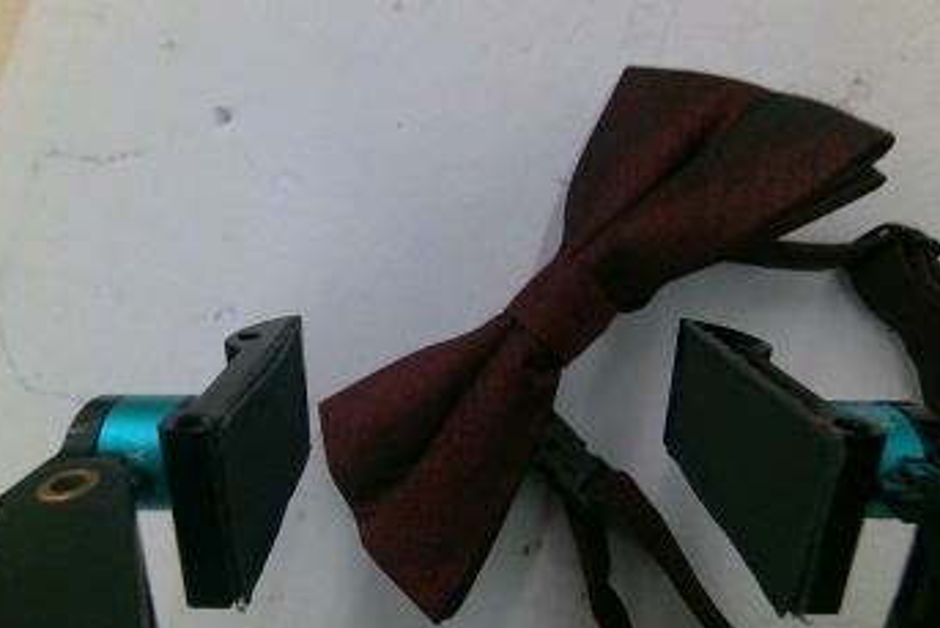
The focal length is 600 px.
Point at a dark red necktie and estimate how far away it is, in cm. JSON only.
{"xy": [722, 160], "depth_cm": 10.9}
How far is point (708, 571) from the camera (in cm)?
12.4
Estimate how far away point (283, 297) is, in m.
0.16
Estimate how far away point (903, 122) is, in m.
0.13
